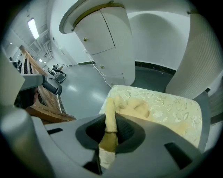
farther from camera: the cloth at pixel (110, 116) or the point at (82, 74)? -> the point at (82, 74)
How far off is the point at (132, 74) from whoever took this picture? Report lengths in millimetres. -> 523 millimetres
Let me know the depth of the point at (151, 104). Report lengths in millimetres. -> 106 millimetres
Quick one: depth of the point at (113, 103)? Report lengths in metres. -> 0.112 metres
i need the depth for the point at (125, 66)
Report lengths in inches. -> 15.7 inches
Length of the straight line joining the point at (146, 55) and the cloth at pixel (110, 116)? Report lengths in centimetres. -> 84.1 centimetres
